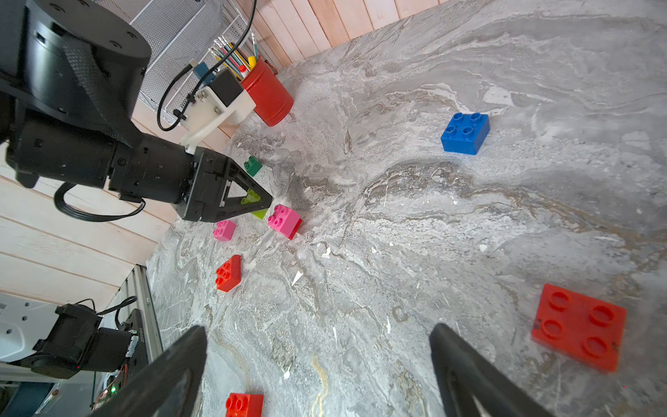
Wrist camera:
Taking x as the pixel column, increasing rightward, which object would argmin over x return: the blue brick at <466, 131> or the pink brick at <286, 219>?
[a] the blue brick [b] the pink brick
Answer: [b] the pink brick
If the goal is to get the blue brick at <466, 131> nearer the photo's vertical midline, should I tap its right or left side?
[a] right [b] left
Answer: [a] right
